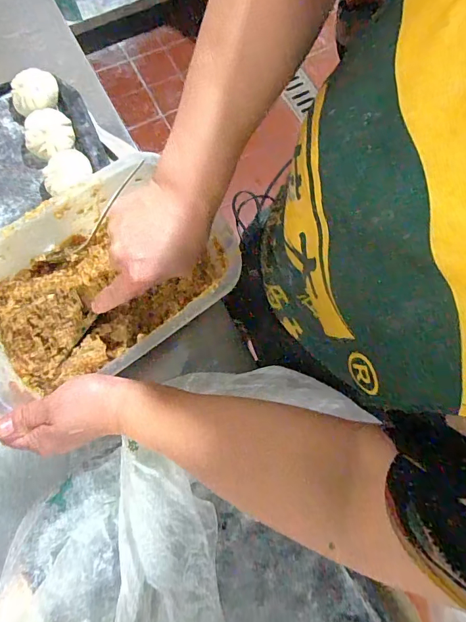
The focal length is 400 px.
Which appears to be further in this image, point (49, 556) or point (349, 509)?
point (49, 556)

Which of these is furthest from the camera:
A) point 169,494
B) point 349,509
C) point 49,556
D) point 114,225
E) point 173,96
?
point 173,96

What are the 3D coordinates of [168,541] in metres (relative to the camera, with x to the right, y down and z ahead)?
(-0.057, 0.194, 0.358)

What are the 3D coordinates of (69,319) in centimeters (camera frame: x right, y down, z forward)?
(-18.3, 0.8, 44.0)

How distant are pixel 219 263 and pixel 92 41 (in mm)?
1421

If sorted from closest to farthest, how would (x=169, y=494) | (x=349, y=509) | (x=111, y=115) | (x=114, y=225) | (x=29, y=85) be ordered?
(x=349, y=509) → (x=114, y=225) → (x=169, y=494) → (x=29, y=85) → (x=111, y=115)

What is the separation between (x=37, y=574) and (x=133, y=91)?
4.855ft

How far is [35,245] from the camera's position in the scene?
43.1cm

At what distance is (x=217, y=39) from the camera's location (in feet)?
0.899

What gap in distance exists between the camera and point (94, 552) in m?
0.394

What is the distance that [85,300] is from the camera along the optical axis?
434 mm

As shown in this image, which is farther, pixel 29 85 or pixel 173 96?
pixel 173 96

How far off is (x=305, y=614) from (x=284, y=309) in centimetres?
30.2

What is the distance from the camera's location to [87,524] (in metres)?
0.415

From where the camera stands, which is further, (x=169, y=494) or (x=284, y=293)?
(x=284, y=293)

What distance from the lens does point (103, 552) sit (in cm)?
39.1

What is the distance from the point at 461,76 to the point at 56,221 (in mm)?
380

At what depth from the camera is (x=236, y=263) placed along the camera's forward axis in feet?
1.366

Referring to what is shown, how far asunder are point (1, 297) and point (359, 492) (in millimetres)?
403

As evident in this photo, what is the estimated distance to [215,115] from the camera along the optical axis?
29.6 centimetres

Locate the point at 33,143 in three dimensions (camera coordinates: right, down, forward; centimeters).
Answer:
(-27.6, -23.2, 52.2)

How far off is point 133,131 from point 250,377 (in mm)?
1210

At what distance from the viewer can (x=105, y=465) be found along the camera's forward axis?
419 mm
